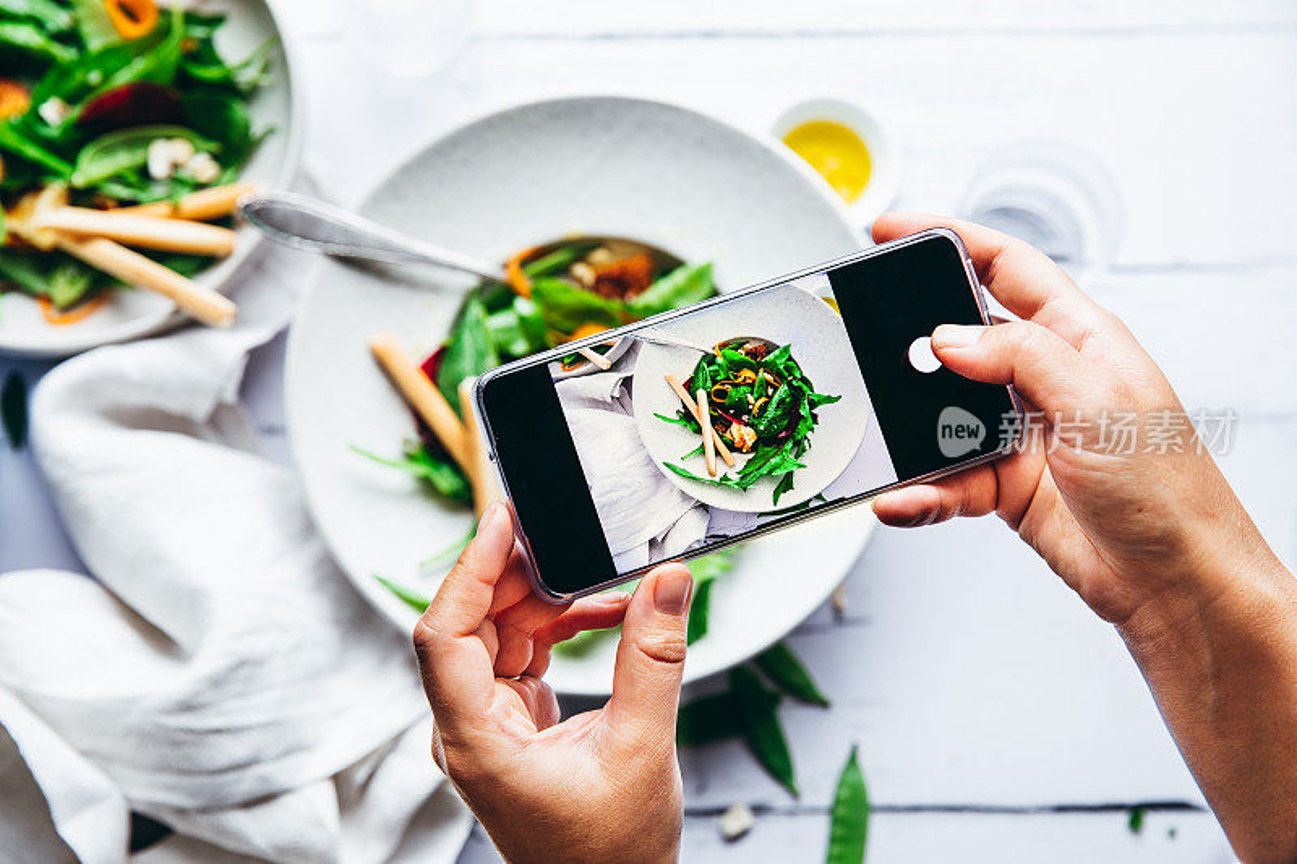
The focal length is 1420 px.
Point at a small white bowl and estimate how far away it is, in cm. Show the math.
Position in the image: (871, 140)
Endpoints: (809, 99), (895, 198)
Size in pixels = √((895 − 809)² + (198 − 99)²) = 131 px
Actual size ≈ 5.8 cm
Distance from the camera = focal length × actual size / size in pixels = 1420 × 5.8 / 131 = 62.9 cm
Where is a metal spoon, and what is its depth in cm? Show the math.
Position in the image: (349, 234)
Endpoints: (239, 205), (501, 276)
Size in pixels = √((501 − 239)² + (276 − 205)²) = 271 px
Actual size ≈ 11.1 cm
Distance from the camera = focal length × actual size / size in pixels = 1420 × 11.1 / 271 = 58.2 cm
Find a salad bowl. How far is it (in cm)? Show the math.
Position in the image: (514, 213)
Endpoints: (339, 563), (738, 130)
Size in pixels = √((738 − 339)² + (563 − 130)²) = 589 px
Actual size ≈ 24.6 cm
Distance from the camera = focal length × actual size / size in pixels = 1420 × 24.6 / 589 = 59.3 cm
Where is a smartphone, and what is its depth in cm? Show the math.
Position in the image: (761, 404)
Endpoints: (503, 491), (984, 321)
Size in pixels = √((984 − 503)² + (491 − 321)²) = 510 px
Actual size ≈ 17.5 cm
Distance from the camera = focal length × actual size / size in pixels = 1420 × 17.5 / 510 = 48.7 cm
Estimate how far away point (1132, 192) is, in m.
0.65
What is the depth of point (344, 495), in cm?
58.9
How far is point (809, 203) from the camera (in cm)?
58.3
